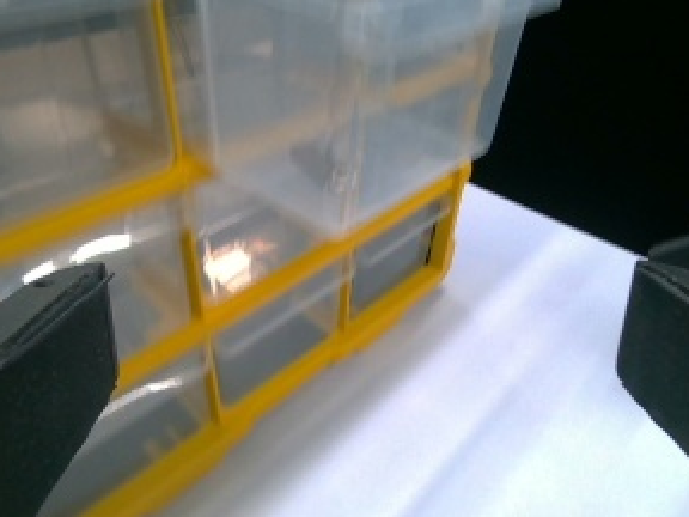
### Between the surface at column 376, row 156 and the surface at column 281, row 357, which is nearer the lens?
The surface at column 376, row 156

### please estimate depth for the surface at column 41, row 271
7.5 inches

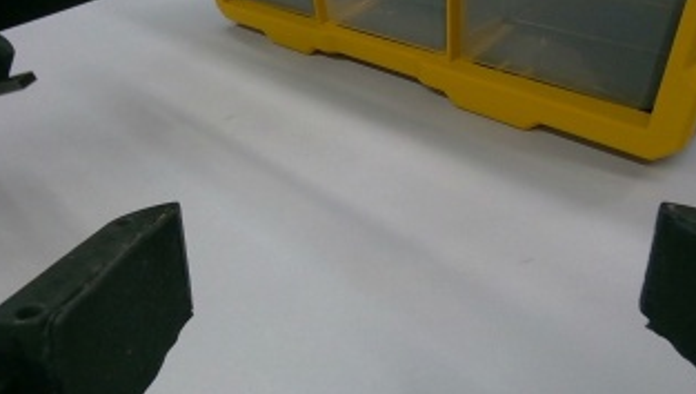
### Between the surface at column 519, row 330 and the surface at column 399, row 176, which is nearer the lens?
The surface at column 519, row 330

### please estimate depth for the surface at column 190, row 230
9.8 inches

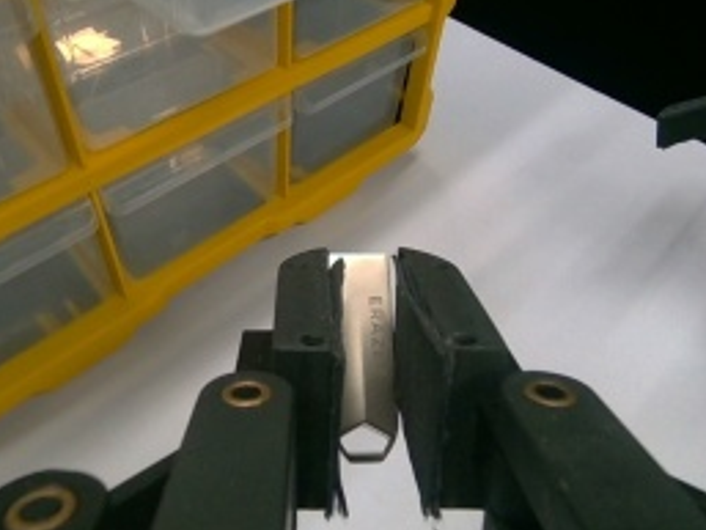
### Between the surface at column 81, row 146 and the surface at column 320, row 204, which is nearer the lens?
The surface at column 81, row 146

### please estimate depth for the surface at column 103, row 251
11.5 inches

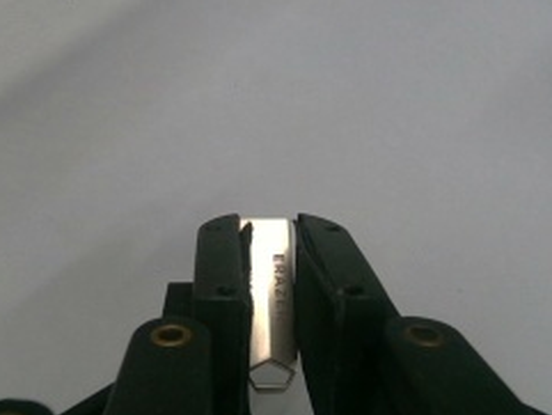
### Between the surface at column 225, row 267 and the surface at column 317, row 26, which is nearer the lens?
The surface at column 225, row 267

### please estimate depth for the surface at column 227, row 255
3.4 inches

